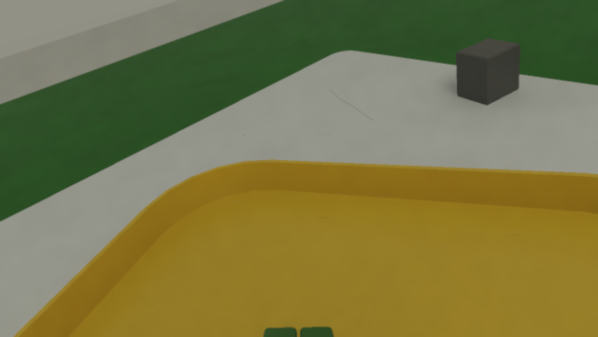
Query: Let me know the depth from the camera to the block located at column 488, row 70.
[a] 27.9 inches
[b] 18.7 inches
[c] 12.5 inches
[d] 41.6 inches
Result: [c]
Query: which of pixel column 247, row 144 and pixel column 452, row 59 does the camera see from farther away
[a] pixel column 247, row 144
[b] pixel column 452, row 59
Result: [b]
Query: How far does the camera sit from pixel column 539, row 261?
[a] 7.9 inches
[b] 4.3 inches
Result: [a]
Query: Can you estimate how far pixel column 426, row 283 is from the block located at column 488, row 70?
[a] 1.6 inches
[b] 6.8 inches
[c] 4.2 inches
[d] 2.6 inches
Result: [b]
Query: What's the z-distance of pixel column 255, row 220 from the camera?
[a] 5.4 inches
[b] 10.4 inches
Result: [b]
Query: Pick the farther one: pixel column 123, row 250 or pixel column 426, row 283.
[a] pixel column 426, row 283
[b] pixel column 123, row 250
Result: [b]
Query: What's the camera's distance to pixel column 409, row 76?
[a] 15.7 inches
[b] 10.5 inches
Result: [a]
